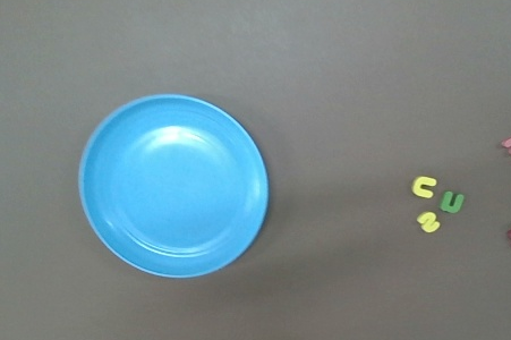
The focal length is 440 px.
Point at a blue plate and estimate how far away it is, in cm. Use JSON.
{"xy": [172, 176], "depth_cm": 48.5}
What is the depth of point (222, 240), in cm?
50.0
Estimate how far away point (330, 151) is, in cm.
49.5
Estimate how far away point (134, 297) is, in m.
0.520
